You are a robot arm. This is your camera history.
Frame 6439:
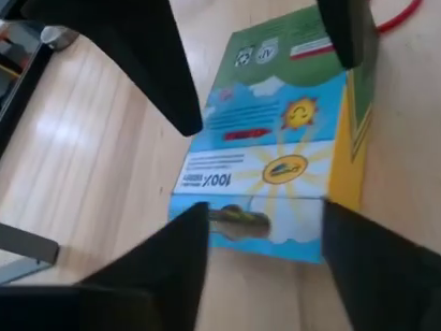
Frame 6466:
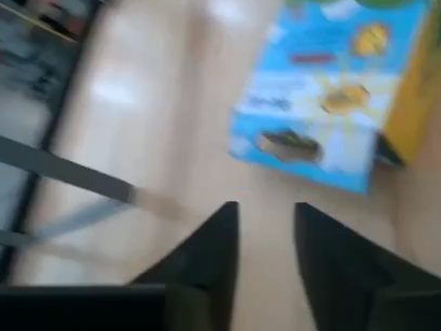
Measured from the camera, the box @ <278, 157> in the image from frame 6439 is 12 cm away.
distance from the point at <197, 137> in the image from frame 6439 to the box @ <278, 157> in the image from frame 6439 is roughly 5 cm
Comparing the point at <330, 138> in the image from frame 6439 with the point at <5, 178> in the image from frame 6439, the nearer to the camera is the point at <330, 138> in the image from frame 6439.
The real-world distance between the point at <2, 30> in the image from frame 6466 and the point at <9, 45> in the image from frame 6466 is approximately 12 cm.
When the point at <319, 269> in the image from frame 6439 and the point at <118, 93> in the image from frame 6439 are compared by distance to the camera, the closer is the point at <319, 269> in the image from frame 6439.
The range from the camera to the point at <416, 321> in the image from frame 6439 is 6 cm.
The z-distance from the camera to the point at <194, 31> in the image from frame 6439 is 25 cm.
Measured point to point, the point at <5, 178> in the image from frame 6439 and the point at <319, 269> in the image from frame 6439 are 36 cm apart.
